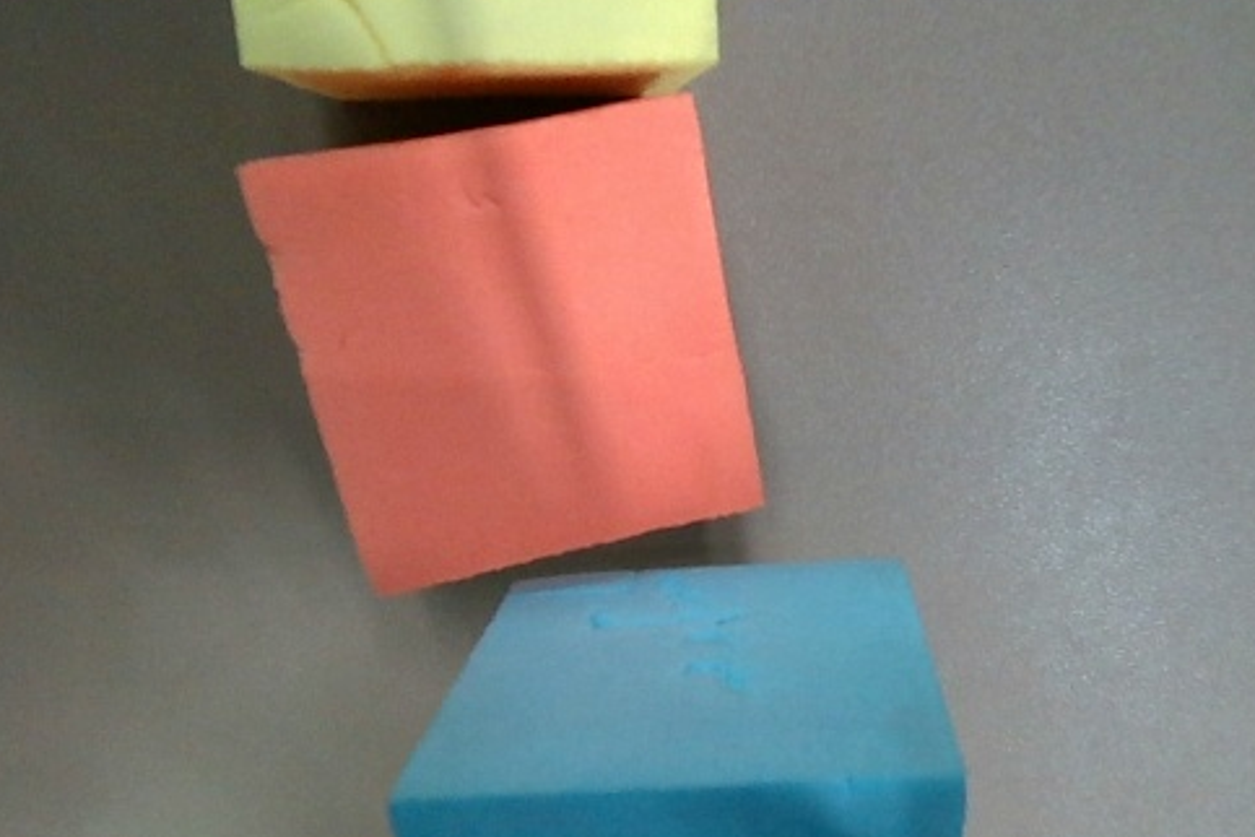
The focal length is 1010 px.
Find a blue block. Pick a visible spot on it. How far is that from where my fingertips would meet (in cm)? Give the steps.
Where the fingertips would meet: at (713, 830), depth ≈ 16.4 cm
Blue block: at (679, 799), depth ≈ 10.2 cm
Forward = object depth - fingertip depth = 10.2 - 16.4 = -6.2 cm
Right of the fingertips ≈ 0.1 cm
Down from the fingertips ≈ -2.6 cm
Total distance = sqrt(forward^2 + right^2 + down^2) = sqrt((-6.2)^2 + 0.1^2 + (-2.6)^2) = 6.7 cm
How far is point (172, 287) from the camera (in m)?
0.199
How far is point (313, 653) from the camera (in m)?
0.223
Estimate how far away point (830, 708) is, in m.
0.116
